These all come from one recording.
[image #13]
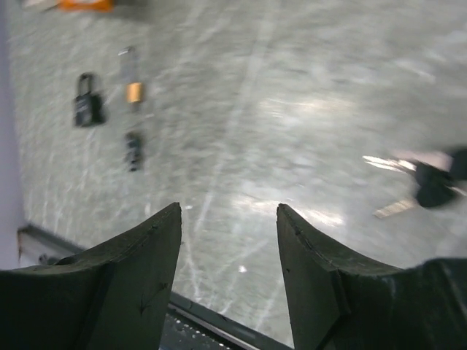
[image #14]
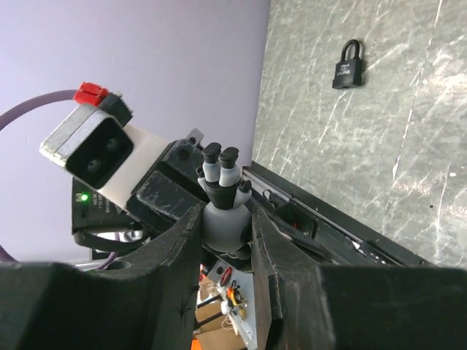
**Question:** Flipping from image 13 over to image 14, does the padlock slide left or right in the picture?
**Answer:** Right.

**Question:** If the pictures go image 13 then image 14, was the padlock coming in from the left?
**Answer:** Yes.

